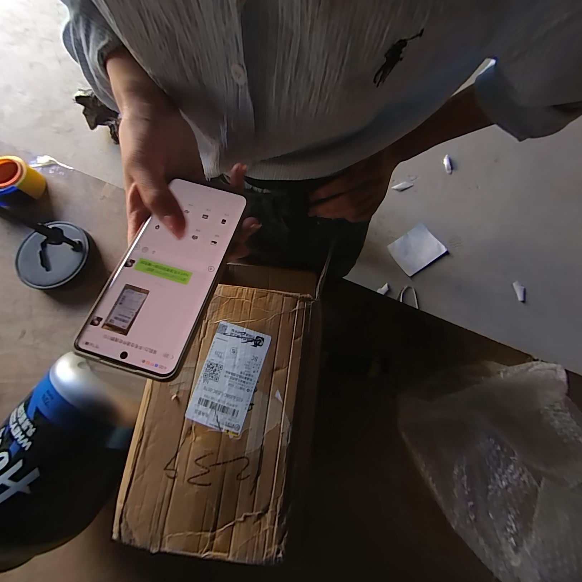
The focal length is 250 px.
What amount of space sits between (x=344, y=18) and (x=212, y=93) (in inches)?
4.61

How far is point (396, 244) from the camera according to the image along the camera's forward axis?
4.654 ft

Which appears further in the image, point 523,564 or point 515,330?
point 515,330

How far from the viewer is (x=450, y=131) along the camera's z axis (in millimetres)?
338

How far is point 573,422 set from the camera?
0.442 metres

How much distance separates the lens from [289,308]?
35.7 centimetres

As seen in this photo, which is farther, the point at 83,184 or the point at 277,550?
the point at 83,184

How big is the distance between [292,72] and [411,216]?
153.6cm

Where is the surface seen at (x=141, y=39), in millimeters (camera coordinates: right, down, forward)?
(-108, -183, 185)

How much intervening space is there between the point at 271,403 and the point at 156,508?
0.579ft

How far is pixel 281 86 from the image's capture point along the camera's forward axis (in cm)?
18.6

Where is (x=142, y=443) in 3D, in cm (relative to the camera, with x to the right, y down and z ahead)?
(-18.4, 19.0, 31.7)

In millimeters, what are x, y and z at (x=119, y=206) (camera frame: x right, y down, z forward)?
(-442, -218, 656)

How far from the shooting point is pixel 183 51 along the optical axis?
0.187 meters

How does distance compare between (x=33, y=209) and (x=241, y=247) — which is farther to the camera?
(x=33, y=209)

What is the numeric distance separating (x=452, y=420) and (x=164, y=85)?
0.626 m

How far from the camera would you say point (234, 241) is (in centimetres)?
20.5

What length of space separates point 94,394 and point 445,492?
574 millimetres

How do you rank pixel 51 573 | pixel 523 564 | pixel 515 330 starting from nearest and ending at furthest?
pixel 523 564 < pixel 51 573 < pixel 515 330

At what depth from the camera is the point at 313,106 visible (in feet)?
0.640

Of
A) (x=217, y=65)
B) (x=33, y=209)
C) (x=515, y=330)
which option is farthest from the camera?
(x=515, y=330)

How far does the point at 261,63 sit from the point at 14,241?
2.615ft

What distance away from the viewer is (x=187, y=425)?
32.2 centimetres
